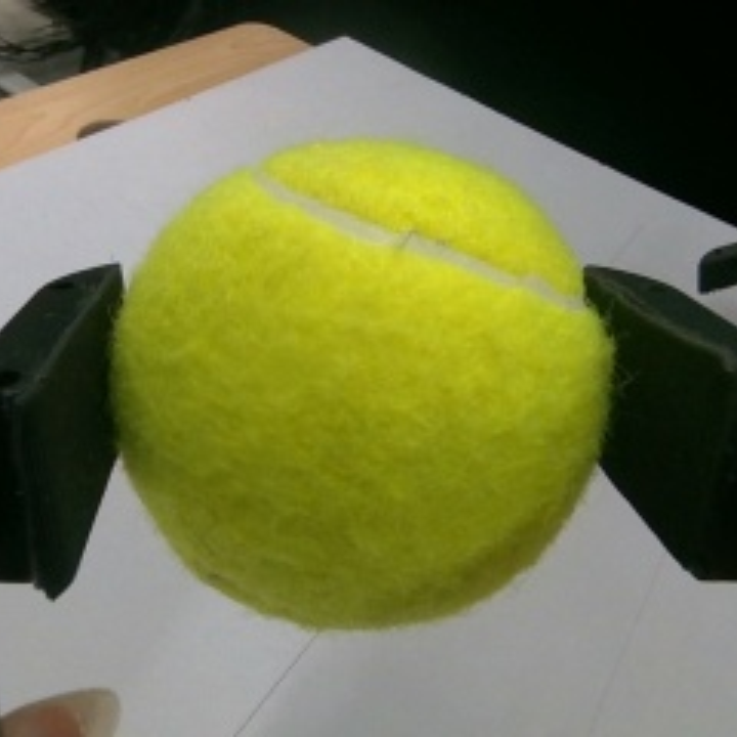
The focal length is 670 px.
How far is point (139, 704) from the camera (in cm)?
21.1
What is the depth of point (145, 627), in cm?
22.7
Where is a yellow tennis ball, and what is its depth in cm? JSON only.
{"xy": [354, 376], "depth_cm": 7.5}
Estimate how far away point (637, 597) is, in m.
0.267
